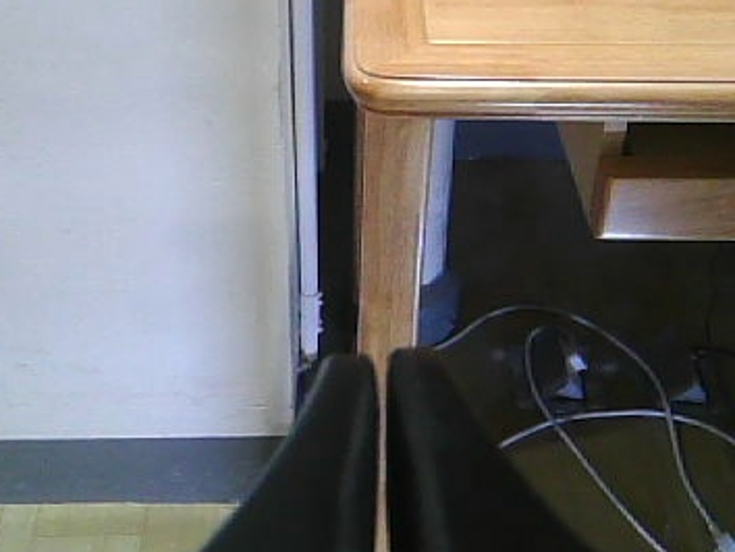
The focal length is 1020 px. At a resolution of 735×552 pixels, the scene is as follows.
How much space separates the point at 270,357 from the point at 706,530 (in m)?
0.552

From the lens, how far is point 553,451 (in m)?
1.310

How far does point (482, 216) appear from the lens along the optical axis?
166.2 cm

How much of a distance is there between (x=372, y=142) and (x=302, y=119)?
370 millimetres

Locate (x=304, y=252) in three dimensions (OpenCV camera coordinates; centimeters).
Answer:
(-6.4, -2.4, 103.7)

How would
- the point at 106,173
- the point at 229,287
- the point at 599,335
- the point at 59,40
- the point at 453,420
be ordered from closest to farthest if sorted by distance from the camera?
the point at 453,420
the point at 59,40
the point at 106,173
the point at 229,287
the point at 599,335

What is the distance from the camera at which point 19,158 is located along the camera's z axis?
904 millimetres

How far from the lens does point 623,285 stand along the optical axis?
154.0 cm

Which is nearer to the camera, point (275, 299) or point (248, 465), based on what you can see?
point (275, 299)

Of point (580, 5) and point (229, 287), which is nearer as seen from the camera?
point (580, 5)

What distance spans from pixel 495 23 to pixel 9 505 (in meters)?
0.869

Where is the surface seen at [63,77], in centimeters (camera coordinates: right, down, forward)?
(-25.4, -16.6, 85.2)

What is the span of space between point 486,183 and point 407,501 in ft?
5.431

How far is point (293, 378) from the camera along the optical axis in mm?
1100

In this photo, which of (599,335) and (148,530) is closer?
(148,530)

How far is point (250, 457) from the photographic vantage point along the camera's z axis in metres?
1.168

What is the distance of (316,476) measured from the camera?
0.296 feet

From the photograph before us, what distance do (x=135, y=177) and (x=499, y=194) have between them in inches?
35.25

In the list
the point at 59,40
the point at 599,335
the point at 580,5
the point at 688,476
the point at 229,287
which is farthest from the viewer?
the point at 599,335

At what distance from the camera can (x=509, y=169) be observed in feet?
5.768

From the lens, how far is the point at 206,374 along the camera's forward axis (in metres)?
1.088

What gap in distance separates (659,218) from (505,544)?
1.777ft

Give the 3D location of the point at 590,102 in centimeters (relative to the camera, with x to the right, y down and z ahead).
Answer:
(11.7, -9.1, 53.3)
